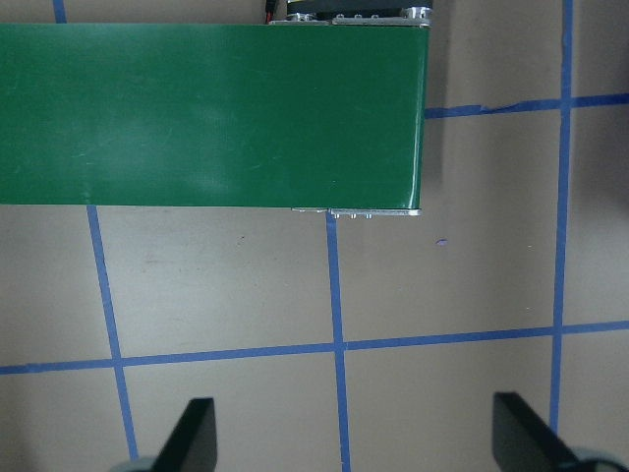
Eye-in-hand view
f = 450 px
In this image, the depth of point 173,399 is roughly 514 millimetres.
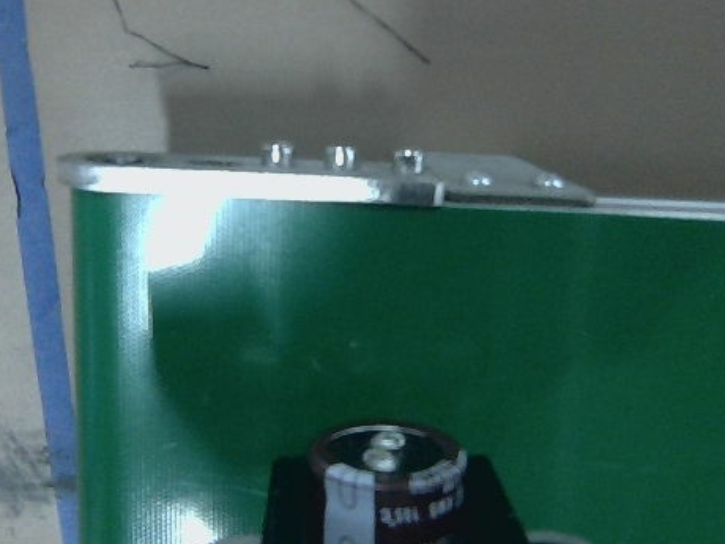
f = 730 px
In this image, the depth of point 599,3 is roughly 216 millimetres.
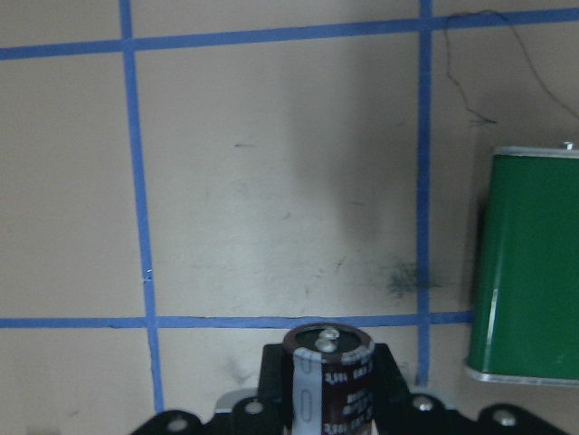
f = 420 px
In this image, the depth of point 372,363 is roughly 143 millimetres.
